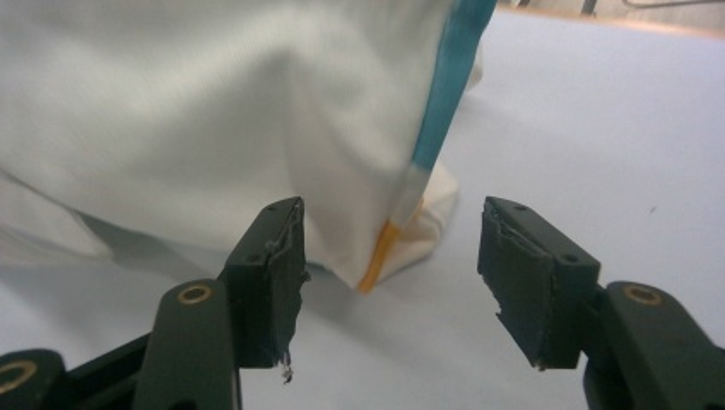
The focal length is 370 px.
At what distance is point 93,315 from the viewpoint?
0.184m

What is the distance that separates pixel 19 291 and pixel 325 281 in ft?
0.545

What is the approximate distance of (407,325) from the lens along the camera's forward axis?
163mm

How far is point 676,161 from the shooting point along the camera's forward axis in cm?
20.5

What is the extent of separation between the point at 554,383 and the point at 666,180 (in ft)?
0.437

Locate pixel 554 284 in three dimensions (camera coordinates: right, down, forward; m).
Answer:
(0.037, 0.015, 0.071)

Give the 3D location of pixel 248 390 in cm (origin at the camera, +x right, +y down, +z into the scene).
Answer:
(-4.6, 7.6, 15.2)

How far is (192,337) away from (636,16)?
2114 millimetres

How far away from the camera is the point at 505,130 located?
0.773 feet

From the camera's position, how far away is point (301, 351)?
160 mm

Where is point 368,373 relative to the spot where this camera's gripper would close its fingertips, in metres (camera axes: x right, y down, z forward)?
(-0.006, 0.060, 0.039)

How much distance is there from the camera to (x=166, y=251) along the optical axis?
0.204m

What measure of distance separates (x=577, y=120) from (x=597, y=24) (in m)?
0.140

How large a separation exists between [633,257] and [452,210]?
0.280ft

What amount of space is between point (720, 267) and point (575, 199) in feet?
0.210

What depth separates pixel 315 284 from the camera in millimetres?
180

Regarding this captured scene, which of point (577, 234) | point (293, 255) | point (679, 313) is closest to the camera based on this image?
point (679, 313)

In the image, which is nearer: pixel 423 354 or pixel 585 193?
pixel 423 354

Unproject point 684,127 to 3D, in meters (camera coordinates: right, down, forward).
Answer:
(0.194, -0.047, 0.221)

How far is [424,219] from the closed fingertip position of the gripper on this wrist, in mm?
76

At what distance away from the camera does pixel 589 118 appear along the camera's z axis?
0.235 metres

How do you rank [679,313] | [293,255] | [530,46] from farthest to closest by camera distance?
[530,46] → [293,255] → [679,313]

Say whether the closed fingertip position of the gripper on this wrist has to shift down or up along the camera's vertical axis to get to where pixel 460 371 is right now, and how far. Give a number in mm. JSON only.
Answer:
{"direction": "down", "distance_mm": 58}

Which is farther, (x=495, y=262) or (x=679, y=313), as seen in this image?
(x=495, y=262)

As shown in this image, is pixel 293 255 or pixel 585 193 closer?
pixel 293 255

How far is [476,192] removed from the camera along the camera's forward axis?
206mm

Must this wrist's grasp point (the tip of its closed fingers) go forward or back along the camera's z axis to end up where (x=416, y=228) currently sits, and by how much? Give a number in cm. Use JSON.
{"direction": "forward", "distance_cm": 6.8}
